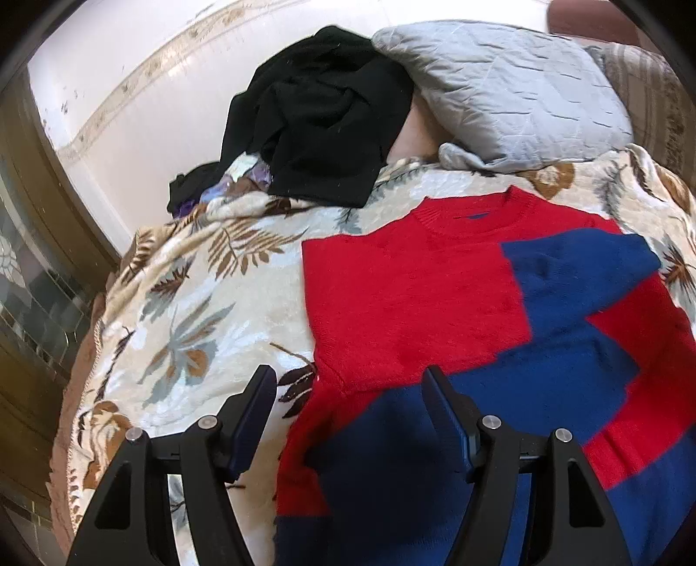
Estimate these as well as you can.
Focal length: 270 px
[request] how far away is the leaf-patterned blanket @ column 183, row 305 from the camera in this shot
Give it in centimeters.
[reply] 31.5
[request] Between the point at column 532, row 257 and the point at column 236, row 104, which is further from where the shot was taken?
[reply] point at column 236, row 104
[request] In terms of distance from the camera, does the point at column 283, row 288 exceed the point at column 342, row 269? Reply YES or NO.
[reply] YES.
